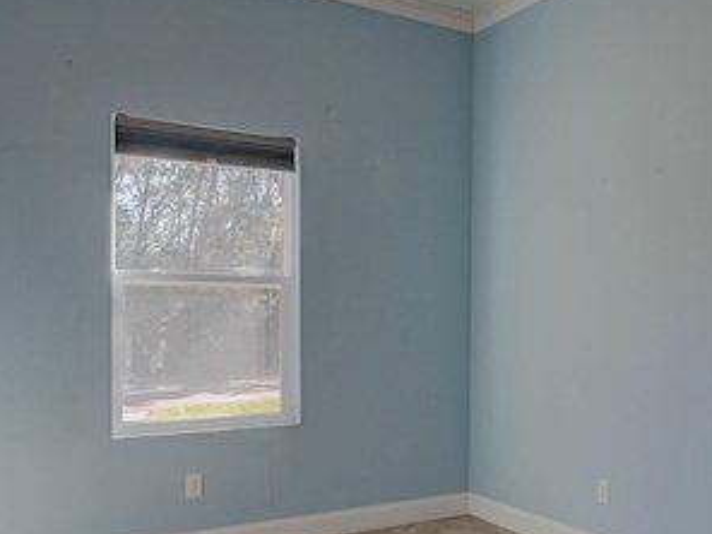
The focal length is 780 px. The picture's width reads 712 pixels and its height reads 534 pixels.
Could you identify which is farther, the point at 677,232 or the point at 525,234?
the point at 525,234

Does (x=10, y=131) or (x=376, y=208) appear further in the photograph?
(x=376, y=208)

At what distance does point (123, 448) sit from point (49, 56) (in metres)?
1.84

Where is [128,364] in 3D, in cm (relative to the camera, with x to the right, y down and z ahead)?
(-107, 48, 401)

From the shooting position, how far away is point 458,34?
487 centimetres

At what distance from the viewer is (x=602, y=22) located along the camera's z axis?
151 inches

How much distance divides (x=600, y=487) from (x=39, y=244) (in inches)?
113

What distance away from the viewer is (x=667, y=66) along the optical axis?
3.43 m

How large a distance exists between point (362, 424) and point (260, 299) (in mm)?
904

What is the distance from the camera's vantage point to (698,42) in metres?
3.28

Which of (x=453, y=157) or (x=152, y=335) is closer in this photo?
(x=152, y=335)

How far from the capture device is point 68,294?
3.89 metres

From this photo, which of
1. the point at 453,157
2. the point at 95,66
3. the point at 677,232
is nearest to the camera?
the point at 677,232

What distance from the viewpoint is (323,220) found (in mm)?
4449

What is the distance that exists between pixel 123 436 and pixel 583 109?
9.15 feet

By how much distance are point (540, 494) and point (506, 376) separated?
2.33 feet

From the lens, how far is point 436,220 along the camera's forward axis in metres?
4.76

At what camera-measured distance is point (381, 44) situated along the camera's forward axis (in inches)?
184

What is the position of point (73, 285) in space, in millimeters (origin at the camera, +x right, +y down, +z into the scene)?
(-1263, 97, 3895)

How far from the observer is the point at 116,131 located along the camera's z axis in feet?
13.2

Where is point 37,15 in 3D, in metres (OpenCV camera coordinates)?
(-1.38, -1.11, 3.91)

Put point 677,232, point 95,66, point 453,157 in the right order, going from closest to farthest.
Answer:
point 677,232 < point 95,66 < point 453,157

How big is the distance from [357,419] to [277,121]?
5.53ft
